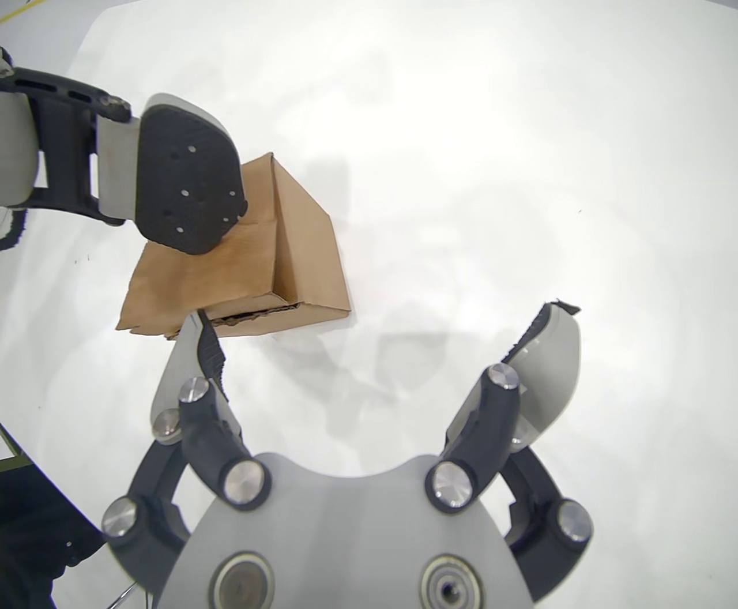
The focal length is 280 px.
farther from lens, the point at (486, 124) or the point at (268, 301) = the point at (486, 124)
depth of the point at (221, 135) = 10 centimetres
depth at the point at (81, 184) = 10 centimetres
estimated depth of the point at (147, 307) = 13 centimetres
depth to the point at (232, 324) = 15 centimetres
distance the point at (147, 307) to the point at (232, 324) = 4 centimetres
the point at (57, 199) observed depth = 10 centimetres
distance the point at (221, 135) to the point at (486, 124) = 18 centimetres
